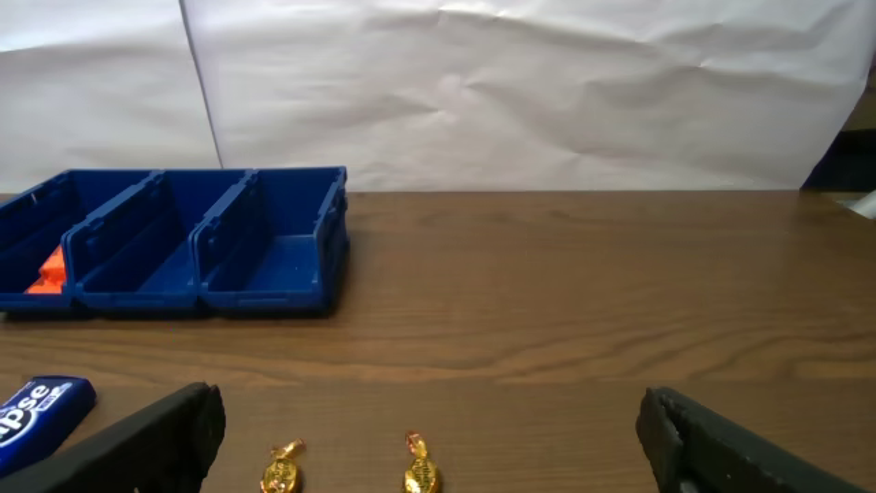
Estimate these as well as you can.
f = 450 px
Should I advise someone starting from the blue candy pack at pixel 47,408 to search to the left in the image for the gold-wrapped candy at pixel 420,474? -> no
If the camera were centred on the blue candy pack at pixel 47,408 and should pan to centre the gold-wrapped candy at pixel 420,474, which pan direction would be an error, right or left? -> left
